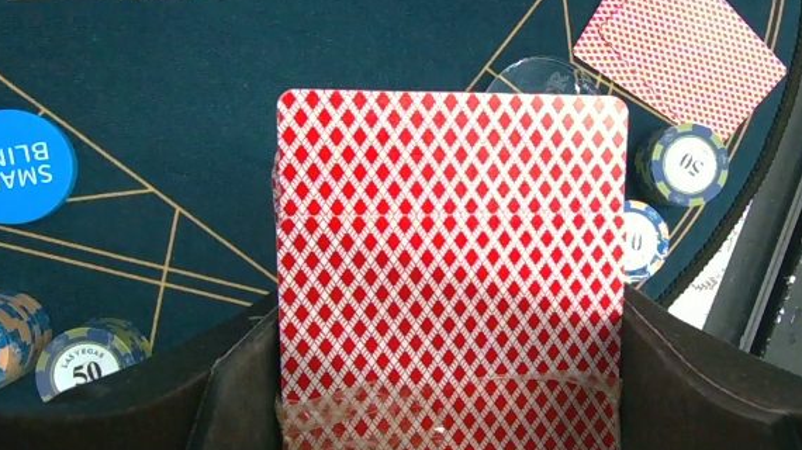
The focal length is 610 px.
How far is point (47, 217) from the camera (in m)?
0.268
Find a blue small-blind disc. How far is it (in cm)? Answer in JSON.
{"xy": [9, 158], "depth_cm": 26.1}
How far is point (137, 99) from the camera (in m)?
0.274
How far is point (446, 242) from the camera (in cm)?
10.6
